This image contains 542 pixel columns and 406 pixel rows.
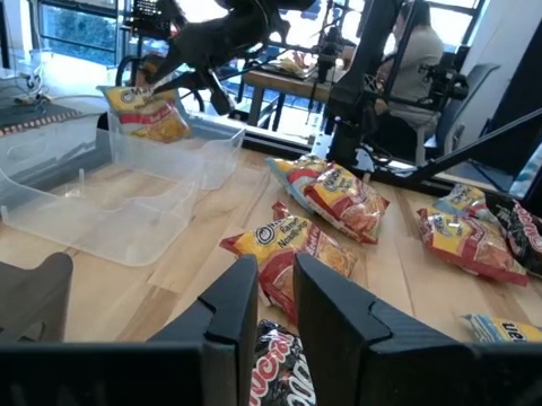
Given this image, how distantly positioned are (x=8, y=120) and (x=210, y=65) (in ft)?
10.417

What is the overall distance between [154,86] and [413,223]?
45.2 centimetres

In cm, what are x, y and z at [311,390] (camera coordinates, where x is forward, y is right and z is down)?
(21.1, 2.3, 10.8)

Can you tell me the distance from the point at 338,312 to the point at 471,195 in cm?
69.0

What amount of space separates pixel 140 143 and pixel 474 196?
56.6cm

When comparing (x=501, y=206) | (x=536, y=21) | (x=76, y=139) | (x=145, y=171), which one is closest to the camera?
(x=76, y=139)

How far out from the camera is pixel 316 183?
52.1 cm

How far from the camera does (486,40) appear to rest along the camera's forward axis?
125.64 inches

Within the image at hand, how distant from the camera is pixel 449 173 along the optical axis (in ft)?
3.008

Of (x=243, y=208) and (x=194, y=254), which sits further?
(x=243, y=208)

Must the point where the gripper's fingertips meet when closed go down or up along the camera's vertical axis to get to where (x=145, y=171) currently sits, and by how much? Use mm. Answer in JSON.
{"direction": "up", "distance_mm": 67}

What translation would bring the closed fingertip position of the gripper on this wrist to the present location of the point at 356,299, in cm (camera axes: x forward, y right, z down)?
(-3.3, 1.7, 0.0)

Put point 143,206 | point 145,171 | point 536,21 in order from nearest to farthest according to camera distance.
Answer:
point 143,206 < point 145,171 < point 536,21

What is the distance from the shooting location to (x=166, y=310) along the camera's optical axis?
307 mm

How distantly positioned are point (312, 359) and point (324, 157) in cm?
68.2

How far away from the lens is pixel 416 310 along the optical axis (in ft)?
1.284

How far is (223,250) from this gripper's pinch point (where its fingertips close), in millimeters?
306

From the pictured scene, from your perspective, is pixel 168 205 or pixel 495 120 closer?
pixel 168 205

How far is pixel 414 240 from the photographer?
0.542 m

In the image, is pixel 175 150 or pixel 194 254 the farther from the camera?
pixel 175 150

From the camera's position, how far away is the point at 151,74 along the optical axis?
0.533 m

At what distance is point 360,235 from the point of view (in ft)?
1.607

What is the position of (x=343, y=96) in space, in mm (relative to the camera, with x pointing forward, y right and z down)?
(693, 133, -198)

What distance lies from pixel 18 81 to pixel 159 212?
378.4 cm

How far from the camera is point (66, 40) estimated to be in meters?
3.837

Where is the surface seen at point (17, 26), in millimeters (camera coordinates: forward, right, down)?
(3301, -2440, -1705)

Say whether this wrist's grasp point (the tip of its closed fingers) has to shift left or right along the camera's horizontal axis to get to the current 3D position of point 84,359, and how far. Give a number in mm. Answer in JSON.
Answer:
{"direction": "left", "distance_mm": 18}
